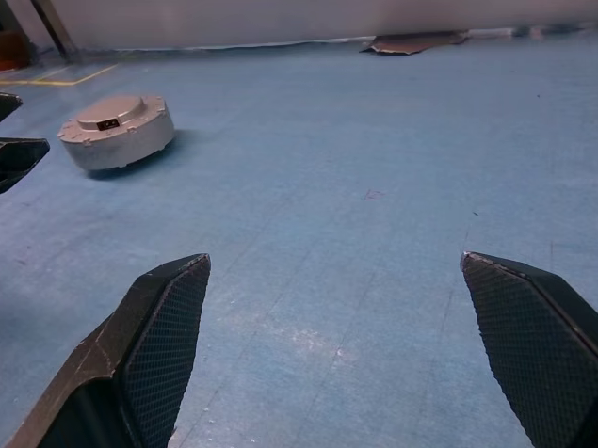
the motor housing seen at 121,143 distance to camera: 33 centimeters
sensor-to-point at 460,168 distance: 27 centimeters
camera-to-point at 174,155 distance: 37 centimeters
